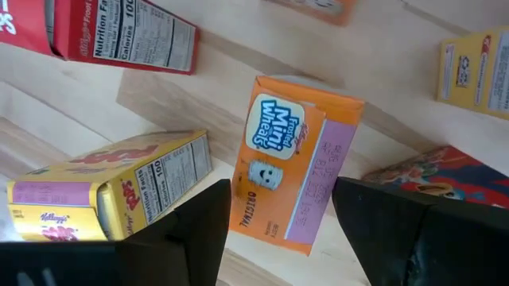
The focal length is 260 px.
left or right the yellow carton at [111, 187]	Left
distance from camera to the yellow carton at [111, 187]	13.4 centimeters
